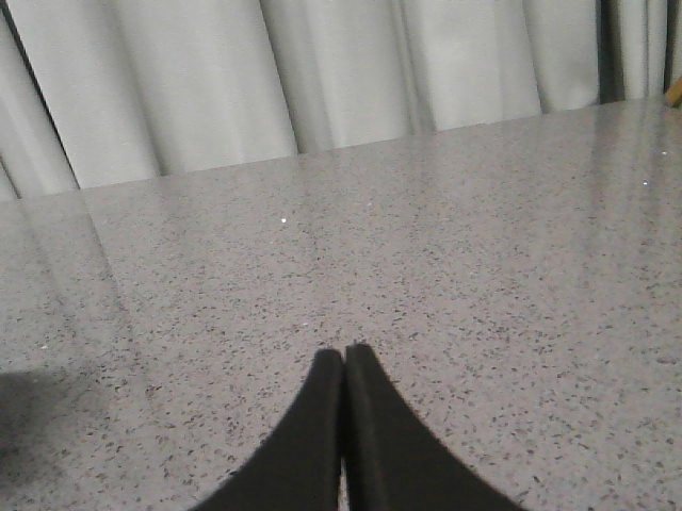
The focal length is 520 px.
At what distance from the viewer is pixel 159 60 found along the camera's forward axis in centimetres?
59.7

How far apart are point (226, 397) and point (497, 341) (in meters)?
0.131

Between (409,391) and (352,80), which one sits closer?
(409,391)

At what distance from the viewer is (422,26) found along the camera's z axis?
0.588 m

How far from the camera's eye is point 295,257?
37.0 cm

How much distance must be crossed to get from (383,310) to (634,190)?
22.9 cm

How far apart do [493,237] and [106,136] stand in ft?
1.535

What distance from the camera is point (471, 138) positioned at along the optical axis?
57.5cm

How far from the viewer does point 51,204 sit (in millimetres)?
585

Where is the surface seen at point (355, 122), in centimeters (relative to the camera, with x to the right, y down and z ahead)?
(1.3, -14.3, 61.6)

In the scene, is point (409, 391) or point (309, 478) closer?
point (309, 478)

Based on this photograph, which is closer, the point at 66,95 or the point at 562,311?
the point at 562,311

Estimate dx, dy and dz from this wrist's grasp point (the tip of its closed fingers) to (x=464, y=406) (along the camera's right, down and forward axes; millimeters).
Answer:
(49, 35, 99)

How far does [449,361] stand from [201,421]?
115 mm

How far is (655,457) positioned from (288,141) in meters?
0.513

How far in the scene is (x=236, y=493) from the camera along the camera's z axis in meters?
0.065

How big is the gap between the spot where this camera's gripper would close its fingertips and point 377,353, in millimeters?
142

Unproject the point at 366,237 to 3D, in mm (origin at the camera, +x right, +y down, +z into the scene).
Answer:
(16, -5, 382)

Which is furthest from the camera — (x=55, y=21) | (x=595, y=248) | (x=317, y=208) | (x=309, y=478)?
(x=55, y=21)

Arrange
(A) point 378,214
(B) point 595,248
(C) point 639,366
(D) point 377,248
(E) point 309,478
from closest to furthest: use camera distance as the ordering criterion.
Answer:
(E) point 309,478 → (C) point 639,366 → (B) point 595,248 → (D) point 377,248 → (A) point 378,214

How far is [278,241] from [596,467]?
270 millimetres

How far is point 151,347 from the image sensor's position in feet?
0.954

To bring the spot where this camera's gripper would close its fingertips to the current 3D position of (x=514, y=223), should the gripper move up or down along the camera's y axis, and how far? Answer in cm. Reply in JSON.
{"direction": "up", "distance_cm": 4.7}

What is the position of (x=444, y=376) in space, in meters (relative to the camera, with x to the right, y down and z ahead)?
(0.045, 0.059, 0.235)

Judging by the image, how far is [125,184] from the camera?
2.020 feet

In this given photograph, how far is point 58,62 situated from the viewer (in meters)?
0.566

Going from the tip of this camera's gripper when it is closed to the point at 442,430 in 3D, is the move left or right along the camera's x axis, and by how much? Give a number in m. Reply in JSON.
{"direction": "right", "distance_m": 0.038}
